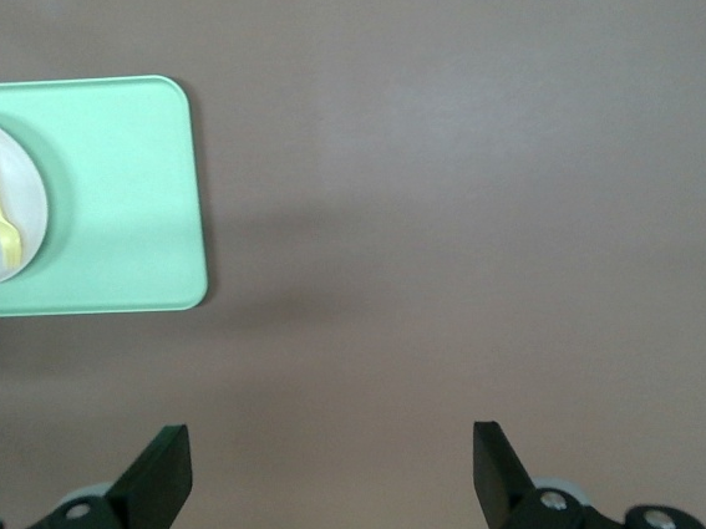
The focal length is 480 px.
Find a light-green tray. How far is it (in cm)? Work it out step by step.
Location: (107, 141)
Edges: (76, 80), (85, 311)
Span in pixels = √((85 - 76)² + (311 - 80)²) = 231 px
Real span ≈ 26.9 cm
Depth = focal length × real span / span in pixels = 480 × 26.9 / 231 = 55.9 cm
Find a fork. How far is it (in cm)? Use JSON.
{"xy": [8, 234], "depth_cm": 55.5}
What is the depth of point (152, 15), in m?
0.52
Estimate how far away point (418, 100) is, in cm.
52.5
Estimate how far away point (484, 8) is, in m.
0.51
